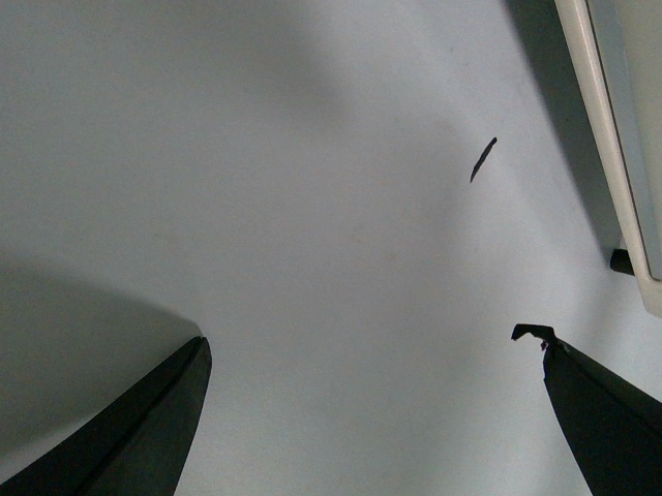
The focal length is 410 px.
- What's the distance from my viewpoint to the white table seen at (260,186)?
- From the viewpoint of this photo, the white table seen at (260,186) is 10.5 centimeters away.
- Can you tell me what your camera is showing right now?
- My two dark gripper fingers are open over a pale, mostly bare surface with a small dark sliver on it, and part of an off-white rimmed object shows at the upper right.
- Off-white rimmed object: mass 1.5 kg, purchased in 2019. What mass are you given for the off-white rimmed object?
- 1.5 kg
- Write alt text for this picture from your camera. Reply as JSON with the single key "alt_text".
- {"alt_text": "Two dark gripper fingers over a pale surface with a small dark sliver on it and the edge of an off-white rimmed object at the upper right."}
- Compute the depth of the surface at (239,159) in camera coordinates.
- From the lens, the surface at (239,159) is about 10.0 centimeters away.
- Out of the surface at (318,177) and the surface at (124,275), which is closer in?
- The nearer to the camera, of the surface at (318,177) and the surface at (124,275), is the surface at (124,275).
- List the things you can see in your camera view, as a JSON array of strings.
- ["pale grey-white surface", "small dark sliver", "two dark gripper fingers", "small dark scrap by the right finger's tip", "off-white object with a raised rim", "small black piece beside the off-white object"]
